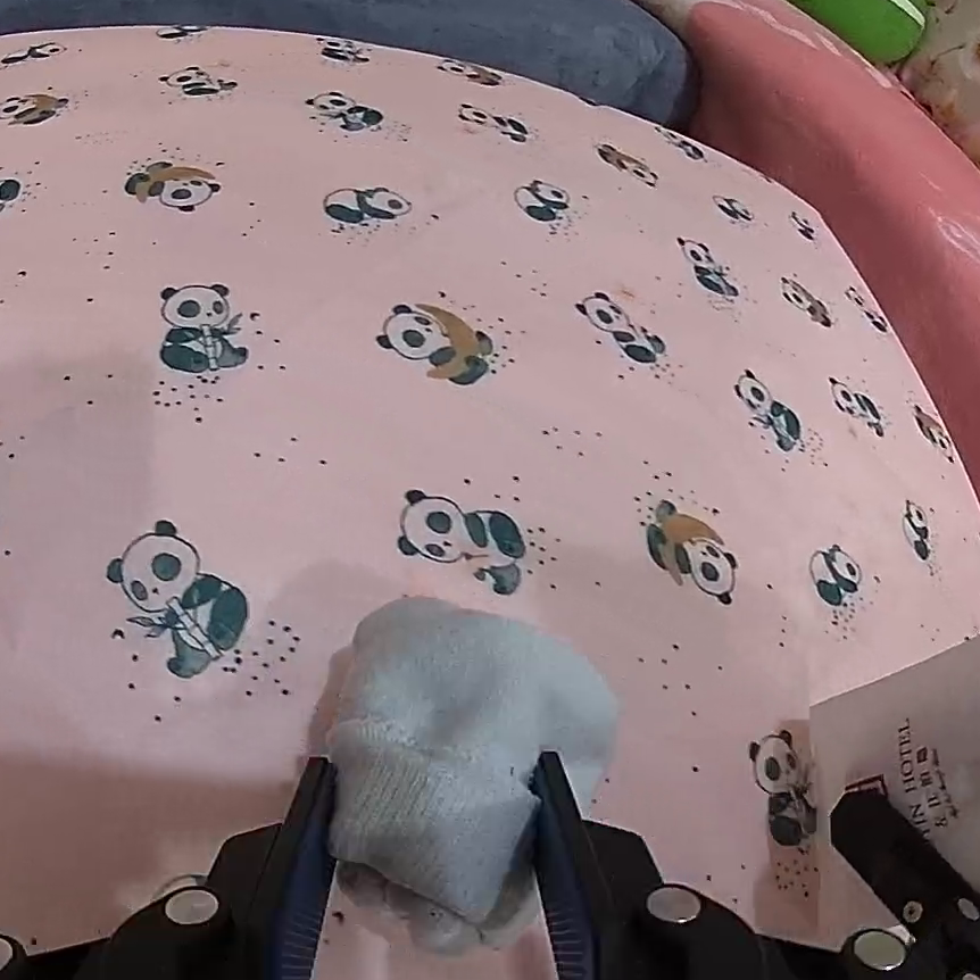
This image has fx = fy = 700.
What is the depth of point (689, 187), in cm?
31.6
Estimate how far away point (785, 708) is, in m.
0.195
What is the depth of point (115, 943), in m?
0.069
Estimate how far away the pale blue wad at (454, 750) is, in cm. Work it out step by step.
True span: about 5.1 cm
Opposite edges: (387, 887), (519, 620)
Span in the image = sqrt((519 - 387)^2 + (887 - 620)^2) = 298 px
Distance from the camera = focal length * true span / span in the image = 700 * 5.1 / 298 = 12.0 cm
